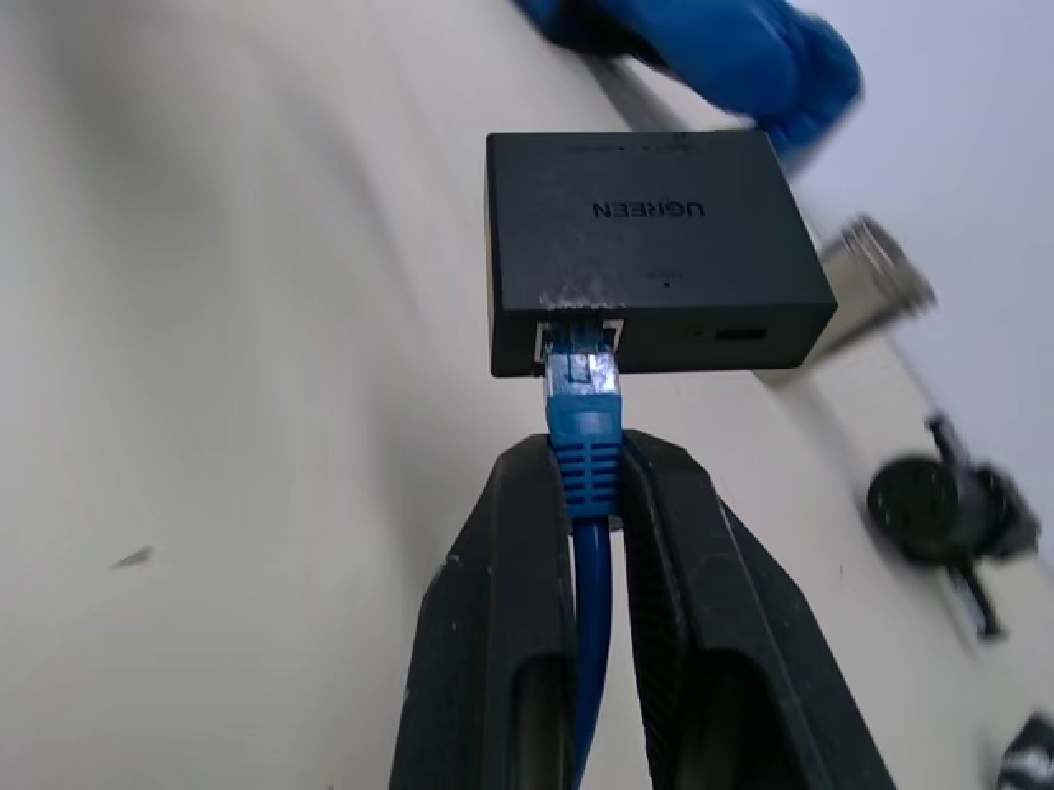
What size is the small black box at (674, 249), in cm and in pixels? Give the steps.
Real size ≈ 5.4 cm
Edges: (489, 255), (812, 245)
Size in pixels = √((812 - 489)² + (255 - 245)²) = 323 px
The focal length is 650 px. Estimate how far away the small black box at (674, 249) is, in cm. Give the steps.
Depth = focal length × real size / size in pixels = 650 × 5.4 / 323 = 10.9 cm
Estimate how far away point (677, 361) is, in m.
0.109
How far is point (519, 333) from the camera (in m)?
0.101
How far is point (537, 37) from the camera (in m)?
0.490
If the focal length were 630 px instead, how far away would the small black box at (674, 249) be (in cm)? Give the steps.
Depth = focal length × real size / size in pixels = 630 × 5.4 / 323 = 10.5 cm
